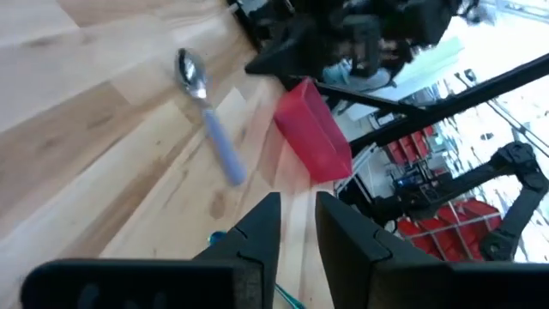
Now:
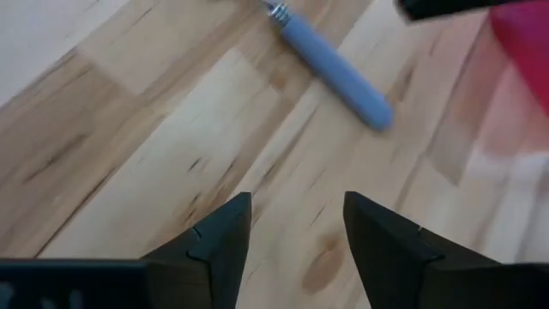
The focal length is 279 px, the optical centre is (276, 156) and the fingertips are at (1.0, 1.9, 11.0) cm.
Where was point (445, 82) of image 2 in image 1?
[259, 142]
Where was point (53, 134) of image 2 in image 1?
[97, 112]
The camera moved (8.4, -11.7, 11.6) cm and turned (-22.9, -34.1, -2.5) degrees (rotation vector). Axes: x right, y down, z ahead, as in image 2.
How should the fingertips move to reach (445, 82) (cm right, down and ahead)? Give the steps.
Match in image 1: (259, 142)
Lens distortion: small
With the camera's turn undone = (259, 142) rotated by (22.9, 34.1, 2.5) degrees = (458, 7)
Shift in y = 7 - 82 = -75 px
Pixels from centre = 7 - 156 = -149 px
Depth = (focal length * move down - pixels from centre * move ahead) / shift = (279 * (-11.7) - (-149) * 11.6) / (-75) = (-3264.3 - (-1728.4)) / (-75) = -1535.9 / (-75) = 20.5 cm
Right of the camera ≈ 12.6 cm
Down from the camera ≈ -5.5 cm
Offset = (right, down, depth) - fingertips = (12.6, -5.5, 20.5) - (1.0, 1.9, 11.0) = (11.6, -7.4, 9.5) cm
If I closed now, would that point be between the fingertips? no
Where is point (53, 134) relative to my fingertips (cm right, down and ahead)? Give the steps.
Match in image 1: (97, 112)
Lens distortion: small
With the camera's turn undone = (97, 112) rotated by (22.9, 34.1, 2.5) degrees = (279, -5)
Shift in x = 279 - 53 = 226 px
Pixels from centre = 279 - 276 = 3 px
Depth = (focal length * move right - pixels from centre * move ahead) / shift = (279 * 8.4 - 3 * 11.6) / 226 = (2343.6 - 34.8) / 226 = 2308.8 / 226 = 10.2 cm
Right of the camera = (x - centre x) * depth / focal length = (53 - 276) * 10.2 / 279 = -8.2 cm
Down from the camera = (y - centre y) * depth / focal length = (134 - 156) * 10.2 / 279 = -0.8 cm
Offset = (right, down, depth) - fingertips = (-8.2, -0.8, 10.2) - (1.0, 1.9, 11.0) = (-9.2, -2.7, -0.8) cm
If I closed now, would that point be between the fingertips? no
